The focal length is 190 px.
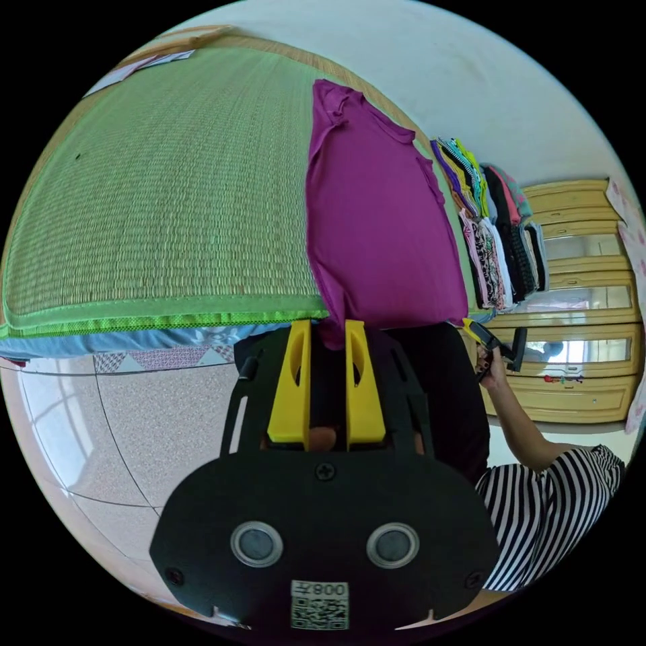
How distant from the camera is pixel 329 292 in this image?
0.176 metres

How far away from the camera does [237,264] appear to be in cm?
14.6

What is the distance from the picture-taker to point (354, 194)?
0.216 m

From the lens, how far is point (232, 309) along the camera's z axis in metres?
0.143

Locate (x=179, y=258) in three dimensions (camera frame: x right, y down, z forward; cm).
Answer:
(-11.8, -5.7, 12.0)

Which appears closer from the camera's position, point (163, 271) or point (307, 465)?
point (307, 465)

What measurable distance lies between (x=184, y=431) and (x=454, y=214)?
4.289 feet

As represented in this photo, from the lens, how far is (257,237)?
0.158m

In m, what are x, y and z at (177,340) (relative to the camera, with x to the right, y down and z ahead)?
(-0.139, 0.011, 0.147)

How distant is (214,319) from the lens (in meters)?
0.137

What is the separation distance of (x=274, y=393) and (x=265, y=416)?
1.1 cm

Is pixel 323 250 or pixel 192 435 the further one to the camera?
pixel 192 435

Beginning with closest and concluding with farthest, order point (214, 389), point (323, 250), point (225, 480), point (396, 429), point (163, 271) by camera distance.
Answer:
point (225, 480)
point (396, 429)
point (163, 271)
point (323, 250)
point (214, 389)

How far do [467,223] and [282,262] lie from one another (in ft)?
2.668

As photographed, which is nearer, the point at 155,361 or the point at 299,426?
the point at 299,426

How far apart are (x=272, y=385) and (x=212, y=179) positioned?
0.664 feet

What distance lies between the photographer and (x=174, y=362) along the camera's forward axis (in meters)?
0.519

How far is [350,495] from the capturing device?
0.041 metres

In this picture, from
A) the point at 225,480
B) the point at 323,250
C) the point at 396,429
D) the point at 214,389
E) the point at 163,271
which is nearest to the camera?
the point at 225,480

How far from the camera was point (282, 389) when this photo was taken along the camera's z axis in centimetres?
7.7

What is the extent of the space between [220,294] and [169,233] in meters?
0.073

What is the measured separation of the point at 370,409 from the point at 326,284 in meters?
0.130

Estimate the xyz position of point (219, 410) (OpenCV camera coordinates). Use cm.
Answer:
(-39.2, 29.8, 60.2)
